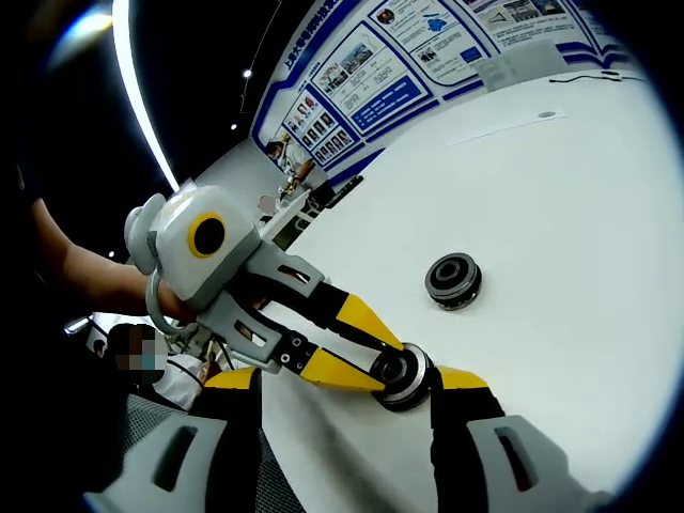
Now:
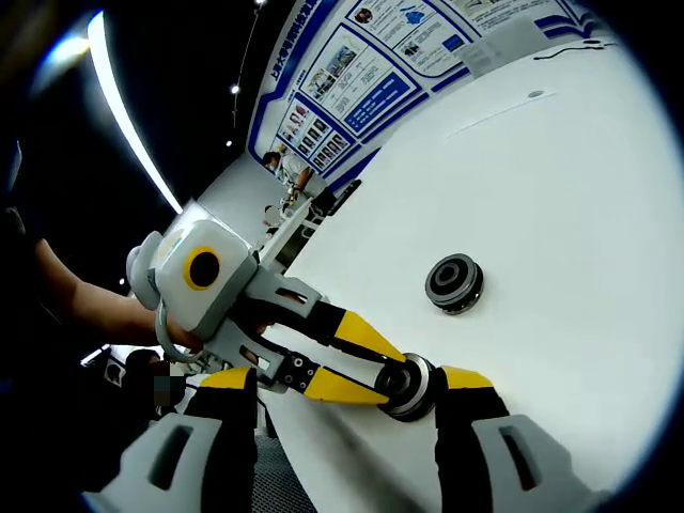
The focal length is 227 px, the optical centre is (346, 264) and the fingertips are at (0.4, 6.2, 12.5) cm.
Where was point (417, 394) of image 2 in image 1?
[413, 384]
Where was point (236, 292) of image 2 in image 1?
[237, 264]
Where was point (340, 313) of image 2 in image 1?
[343, 296]
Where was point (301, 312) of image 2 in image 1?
[303, 291]
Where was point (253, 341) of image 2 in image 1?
[250, 317]
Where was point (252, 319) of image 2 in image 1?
[250, 294]
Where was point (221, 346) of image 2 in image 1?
[215, 319]
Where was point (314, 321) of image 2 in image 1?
[315, 301]
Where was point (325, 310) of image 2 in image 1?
[327, 291]
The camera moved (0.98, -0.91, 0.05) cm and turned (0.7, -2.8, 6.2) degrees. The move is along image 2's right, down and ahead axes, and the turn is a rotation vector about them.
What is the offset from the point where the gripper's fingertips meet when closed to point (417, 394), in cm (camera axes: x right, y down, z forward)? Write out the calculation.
In image 1: (413, 384)
Lens distortion: significant, but it mostly cancels in the depth
With the camera's turn undone = (413, 384) rotated by (-0.7, 2.8, -6.2) degrees = (439, 381)
Parallax in x = 439 − 417 = 22 px
Pixels from centre = 439 − 346 = 93 px
Depth = (focal length × move right − pixels from centre × move ahead) / parallax = (227 × 0.98 − 93 × 0.05) / 22 = (222.46 − 4.65) / 22 = 217.81 / 22 = 9.9 cm
Right of the camera ≈ 3.6 cm
Down from the camera ≈ 6.7 cm
Offset = (right, down, depth) − fingertips = (3.6, 6.7, 9.9) − (0.4, 6.2, 12.5) = (3.2, 0.5, -2.6) cm
Between the fingers? maybe
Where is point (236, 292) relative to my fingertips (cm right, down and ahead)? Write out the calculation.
In image 1: (237, 264)
Lens distortion: too large to triangulate
Estimated depth ≈ 14.9 cm
Right of the camera ≈ -7.9 cm
Down from the camera ≈ 2.0 cm
Offset = (right, down, depth) − fingertips = (-7.9, 2.0, 14.9) − (0.4, 6.2, 12.5) = (-8.3, -4.2, 2.4) cm
Between the fingers? no
